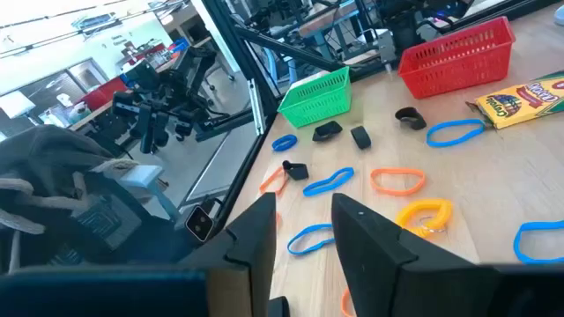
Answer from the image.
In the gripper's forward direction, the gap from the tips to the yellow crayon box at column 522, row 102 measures 10 in.
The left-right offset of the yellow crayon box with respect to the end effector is 11 in right.
